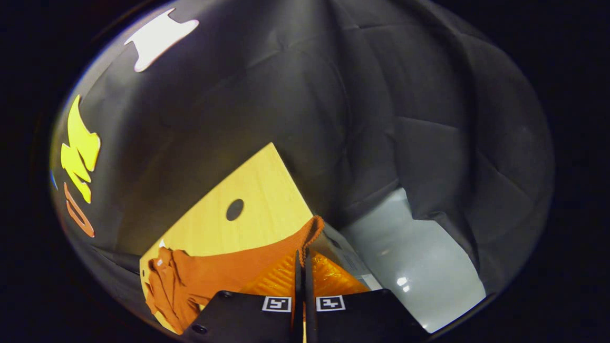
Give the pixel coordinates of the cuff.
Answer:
(310,231)

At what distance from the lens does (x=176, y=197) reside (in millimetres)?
396

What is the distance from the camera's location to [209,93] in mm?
287

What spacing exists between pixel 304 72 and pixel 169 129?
351mm

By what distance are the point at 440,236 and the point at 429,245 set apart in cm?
8.3

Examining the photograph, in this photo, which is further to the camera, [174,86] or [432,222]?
[432,222]

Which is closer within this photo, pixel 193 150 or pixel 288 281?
pixel 288 281

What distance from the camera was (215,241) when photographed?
288mm

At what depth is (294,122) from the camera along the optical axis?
0.42 meters

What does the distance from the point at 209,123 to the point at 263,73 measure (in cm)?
17.7

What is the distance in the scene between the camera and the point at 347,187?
0.65 meters

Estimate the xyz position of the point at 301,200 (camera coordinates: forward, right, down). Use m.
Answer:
(0.259, -0.006, 0.051)

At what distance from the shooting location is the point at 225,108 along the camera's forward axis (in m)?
0.33

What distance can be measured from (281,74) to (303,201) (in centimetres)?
32.1

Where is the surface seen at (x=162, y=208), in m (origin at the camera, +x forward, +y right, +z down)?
(0.383, -0.455, 0.130)

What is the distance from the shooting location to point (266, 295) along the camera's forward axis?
0.07 m

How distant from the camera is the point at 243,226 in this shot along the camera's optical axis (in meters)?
0.28

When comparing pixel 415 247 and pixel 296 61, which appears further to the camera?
pixel 415 247
